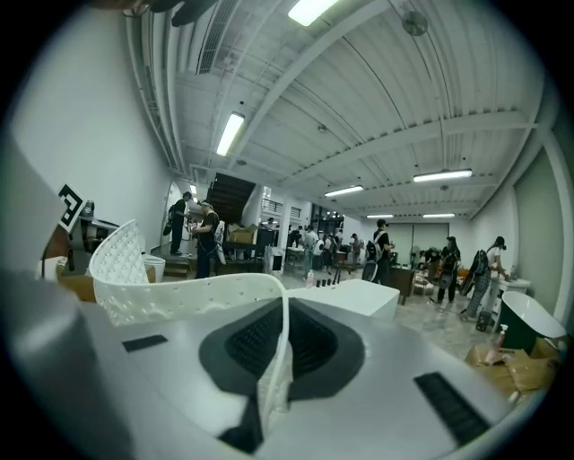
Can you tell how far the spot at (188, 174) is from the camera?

3.43 metres

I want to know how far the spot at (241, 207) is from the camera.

5.01 metres

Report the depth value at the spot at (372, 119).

1.46 metres

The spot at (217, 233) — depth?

2.28 metres

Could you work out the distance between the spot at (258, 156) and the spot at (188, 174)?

2.42 metres

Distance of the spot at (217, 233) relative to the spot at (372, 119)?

3.13 metres

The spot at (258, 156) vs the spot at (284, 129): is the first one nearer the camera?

No

